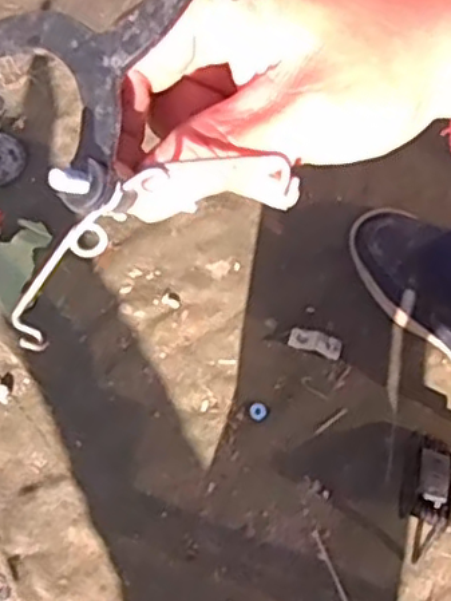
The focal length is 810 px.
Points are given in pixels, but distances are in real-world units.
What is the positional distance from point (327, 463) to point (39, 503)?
272mm

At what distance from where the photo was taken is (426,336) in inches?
30.10

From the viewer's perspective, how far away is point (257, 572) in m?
0.750

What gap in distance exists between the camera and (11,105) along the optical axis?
897 mm

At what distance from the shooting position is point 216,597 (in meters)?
0.747

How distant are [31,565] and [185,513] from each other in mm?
147

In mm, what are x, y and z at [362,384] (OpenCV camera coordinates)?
(131, 80, 782)

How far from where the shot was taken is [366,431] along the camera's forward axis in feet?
2.532

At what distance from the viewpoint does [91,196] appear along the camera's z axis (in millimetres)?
216

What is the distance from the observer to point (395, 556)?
744 mm

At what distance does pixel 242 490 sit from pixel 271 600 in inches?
3.79

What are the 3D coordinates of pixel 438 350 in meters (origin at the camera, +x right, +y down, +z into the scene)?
(0.202, 0.046, 0.767)

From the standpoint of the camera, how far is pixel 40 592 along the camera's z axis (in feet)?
2.484

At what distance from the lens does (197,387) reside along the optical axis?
79.5 centimetres

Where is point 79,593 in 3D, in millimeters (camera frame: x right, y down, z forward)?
(-131, 262, 755)

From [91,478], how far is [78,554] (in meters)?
0.067

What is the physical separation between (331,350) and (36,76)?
0.456 meters
